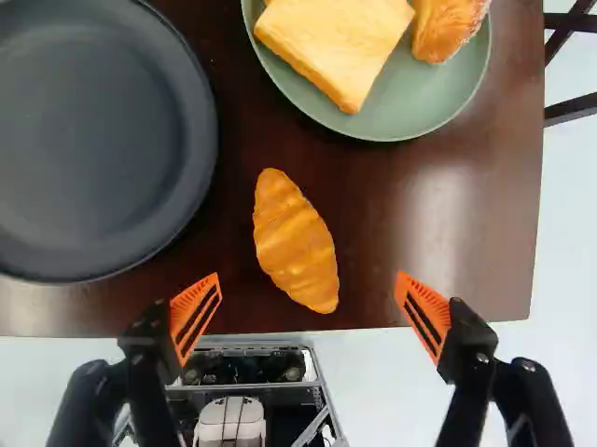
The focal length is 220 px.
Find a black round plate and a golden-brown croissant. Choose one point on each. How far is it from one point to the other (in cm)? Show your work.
Black round plate: at (93, 140), depth: about 18.7 cm
Golden-brown croissant: at (295, 242), depth: about 18.0 cm
Difference across the image: about 19.6 cm
Depth difference = 18.7 - 18.0 = 0.7 cm
Total distance = sqrt(difference across the image^2 + depth difference^2) = sqrt(19.6^2 + 0.7^2) = 19.6 cm
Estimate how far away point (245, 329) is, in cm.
22.2
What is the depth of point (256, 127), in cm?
21.4
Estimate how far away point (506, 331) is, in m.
1.077
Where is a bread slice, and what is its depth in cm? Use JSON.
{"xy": [336, 41], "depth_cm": 19.2}
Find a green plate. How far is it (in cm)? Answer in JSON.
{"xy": [402, 116], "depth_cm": 22.8}
